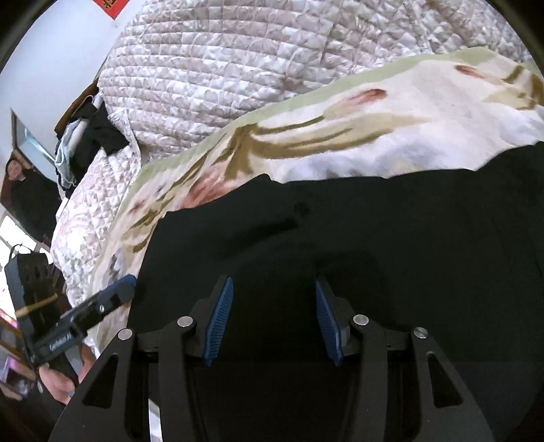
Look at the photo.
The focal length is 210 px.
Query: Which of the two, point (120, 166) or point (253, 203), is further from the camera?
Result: Point (120, 166) is farther.
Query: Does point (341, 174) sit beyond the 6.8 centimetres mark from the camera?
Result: yes
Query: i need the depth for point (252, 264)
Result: It's roughly 14.5 centimetres from the lens.
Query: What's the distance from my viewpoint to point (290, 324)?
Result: Around 11.1 centimetres.
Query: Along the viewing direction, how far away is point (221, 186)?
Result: 25.4 centimetres or so.
